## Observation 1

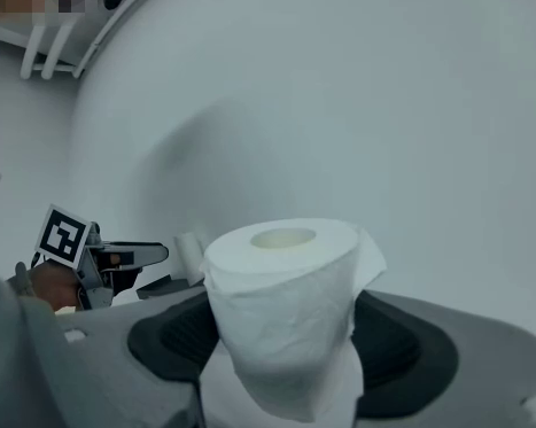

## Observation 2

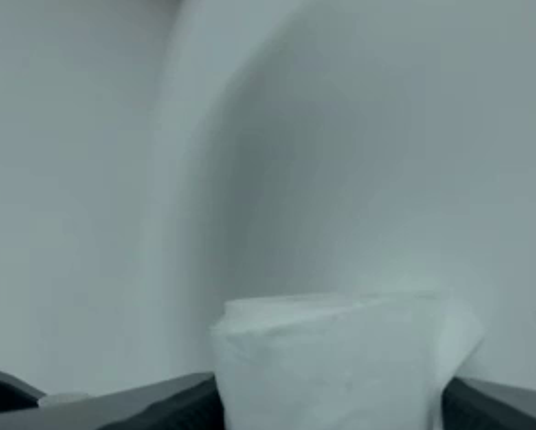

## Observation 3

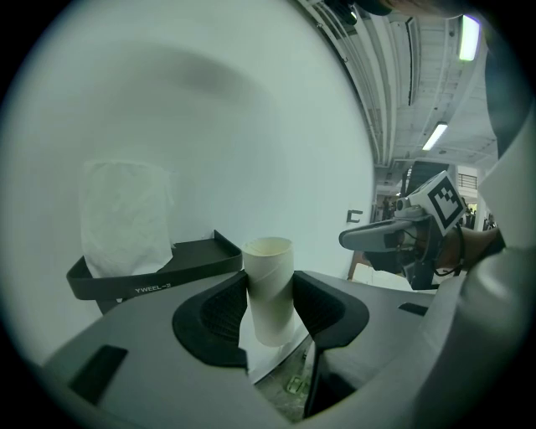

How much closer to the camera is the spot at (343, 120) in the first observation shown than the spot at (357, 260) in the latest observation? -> 51 in
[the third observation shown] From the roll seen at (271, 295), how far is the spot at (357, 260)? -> approximately 79 in
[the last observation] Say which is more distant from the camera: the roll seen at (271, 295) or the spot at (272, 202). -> the spot at (272, 202)
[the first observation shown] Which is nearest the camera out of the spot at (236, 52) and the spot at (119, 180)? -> the spot at (236, 52)
